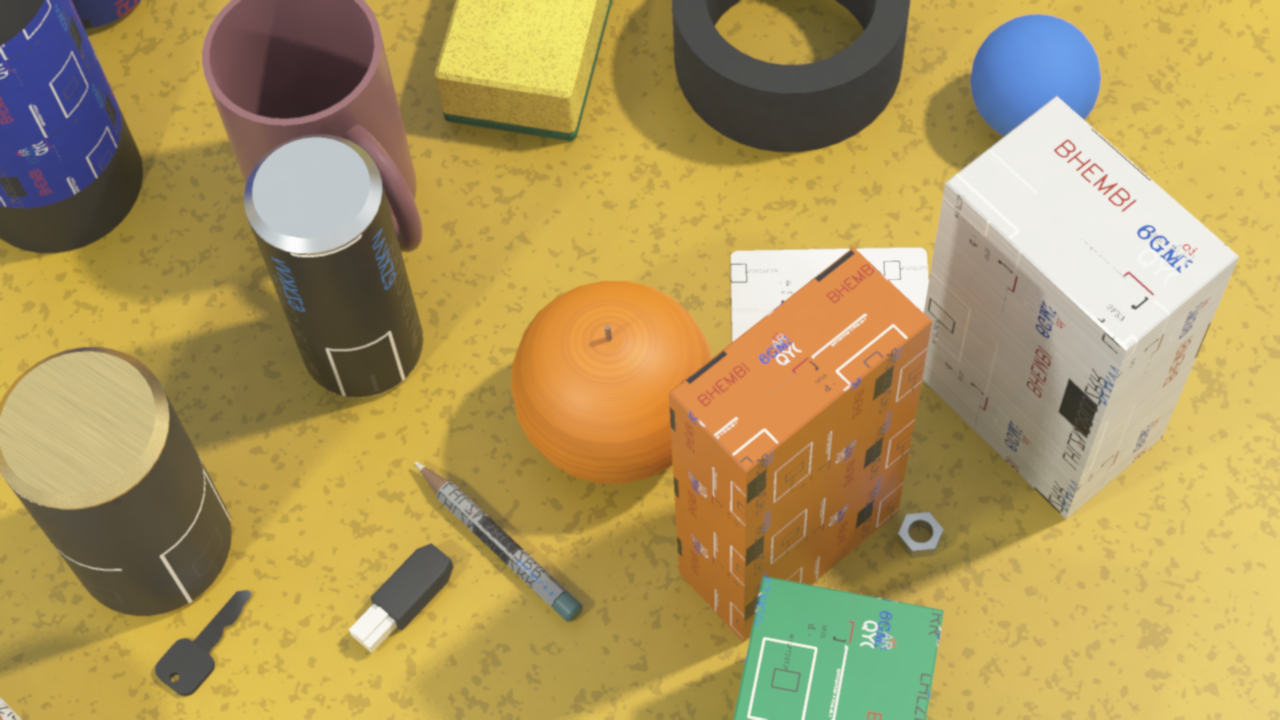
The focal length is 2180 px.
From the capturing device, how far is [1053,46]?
3.079ft

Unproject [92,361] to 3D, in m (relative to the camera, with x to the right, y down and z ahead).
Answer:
(-0.204, 0.001, 0.813)

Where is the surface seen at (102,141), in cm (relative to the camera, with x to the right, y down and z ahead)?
(-23.1, -9.4, 93.7)

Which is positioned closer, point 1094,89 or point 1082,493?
point 1082,493

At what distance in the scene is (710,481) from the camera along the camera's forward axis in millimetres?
771

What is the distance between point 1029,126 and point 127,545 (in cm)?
37.3

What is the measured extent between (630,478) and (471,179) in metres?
0.182

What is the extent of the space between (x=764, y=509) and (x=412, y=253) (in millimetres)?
264

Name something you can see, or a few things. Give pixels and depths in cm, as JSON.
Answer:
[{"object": "ball", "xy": [1033, 71], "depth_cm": 93.7}, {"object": "nut", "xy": [920, 523], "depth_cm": 89.8}]

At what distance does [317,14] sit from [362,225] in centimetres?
14.0

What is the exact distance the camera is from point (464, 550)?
90.5cm

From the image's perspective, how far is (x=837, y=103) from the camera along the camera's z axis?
95.6 centimetres

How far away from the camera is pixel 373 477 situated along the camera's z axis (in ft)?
3.022

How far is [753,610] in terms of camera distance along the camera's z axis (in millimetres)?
858

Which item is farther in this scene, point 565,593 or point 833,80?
point 833,80

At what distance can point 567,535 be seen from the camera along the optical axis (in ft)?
2.972

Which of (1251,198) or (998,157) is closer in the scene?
(998,157)

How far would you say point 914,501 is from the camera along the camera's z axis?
90.7cm
